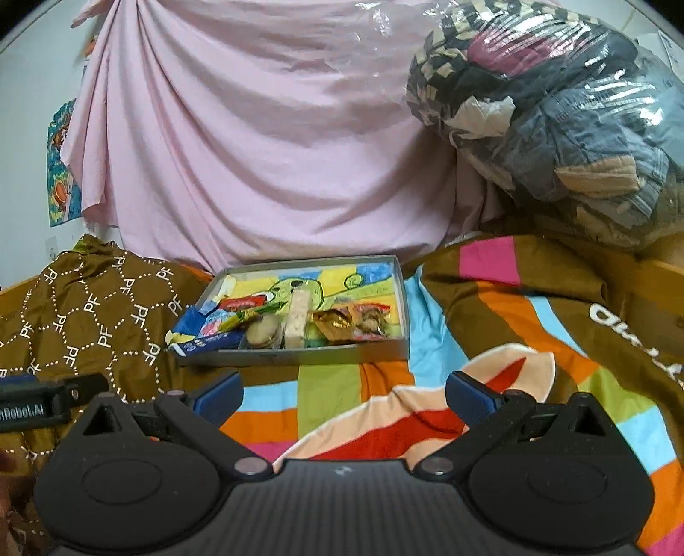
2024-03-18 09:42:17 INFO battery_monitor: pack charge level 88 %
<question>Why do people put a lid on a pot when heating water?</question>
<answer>A lid traps heat and steam, so the water boils faster.</answer>
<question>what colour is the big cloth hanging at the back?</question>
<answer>Light pink</answer>
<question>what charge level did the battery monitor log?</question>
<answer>The battery monitor logged a charge level of 88 %.</answer>
<question>Tell me if the shallow grey tray near (x=402, y=295) is beyond 300 mm from the camera. Answer yes or no.</question>
<answer>Yes.</answer>
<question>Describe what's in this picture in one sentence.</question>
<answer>A robot gripper faces a bed with a colourful patterned blanket, where a tray of packaged items sits in front of a pink cloth and a big clear plastic bag of fabric items.</answer>
<question>Looking at this photo, what's the depth of point (x=385, y=442)?</question>
<answer>309 mm.</answer>
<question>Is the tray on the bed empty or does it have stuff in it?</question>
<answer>It has items in it</answer>
